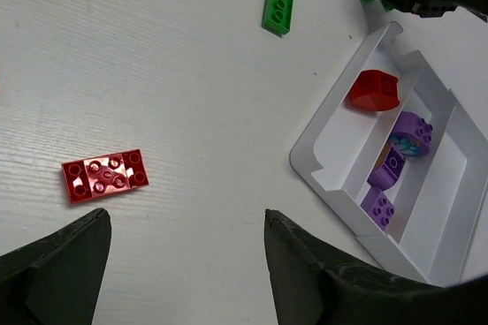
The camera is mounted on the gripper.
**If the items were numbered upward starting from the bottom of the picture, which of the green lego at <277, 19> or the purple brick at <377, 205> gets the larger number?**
the green lego

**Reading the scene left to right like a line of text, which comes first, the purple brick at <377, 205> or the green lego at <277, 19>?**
the green lego

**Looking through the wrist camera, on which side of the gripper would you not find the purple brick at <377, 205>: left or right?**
left

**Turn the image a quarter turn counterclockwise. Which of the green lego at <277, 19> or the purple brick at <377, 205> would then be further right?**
the purple brick

